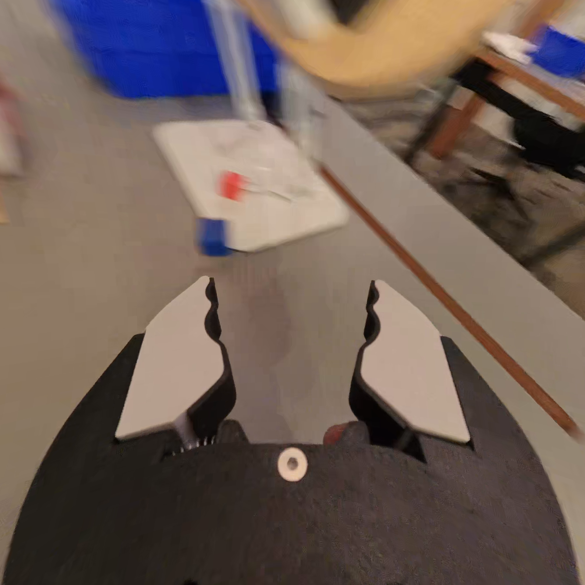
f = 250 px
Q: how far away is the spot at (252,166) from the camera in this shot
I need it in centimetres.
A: about 30.1 cm
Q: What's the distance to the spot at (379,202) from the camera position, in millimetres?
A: about 345 mm
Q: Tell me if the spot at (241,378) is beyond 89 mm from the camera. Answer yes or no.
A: yes
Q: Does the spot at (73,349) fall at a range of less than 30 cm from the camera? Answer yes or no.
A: yes
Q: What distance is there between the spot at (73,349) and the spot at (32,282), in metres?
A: about 0.067 m
